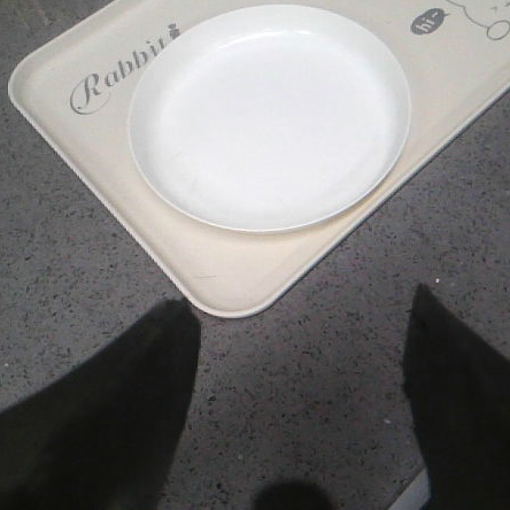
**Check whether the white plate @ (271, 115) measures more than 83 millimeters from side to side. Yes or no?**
yes

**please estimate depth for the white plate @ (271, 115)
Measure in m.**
about 0.384 meters

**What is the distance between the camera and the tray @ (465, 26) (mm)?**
about 415 millimeters

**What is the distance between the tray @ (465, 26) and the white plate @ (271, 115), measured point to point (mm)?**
about 160 millimeters

